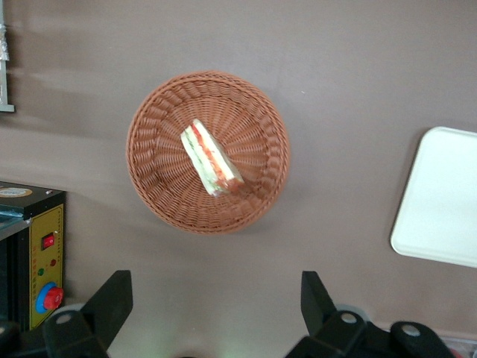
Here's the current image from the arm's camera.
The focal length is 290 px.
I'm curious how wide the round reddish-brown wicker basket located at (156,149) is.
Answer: about 291 mm
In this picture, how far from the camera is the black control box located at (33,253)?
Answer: about 510 mm
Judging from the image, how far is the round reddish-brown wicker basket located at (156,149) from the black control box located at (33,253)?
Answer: about 284 mm
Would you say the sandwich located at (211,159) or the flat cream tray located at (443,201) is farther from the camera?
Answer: the flat cream tray
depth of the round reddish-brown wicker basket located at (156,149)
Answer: about 558 mm
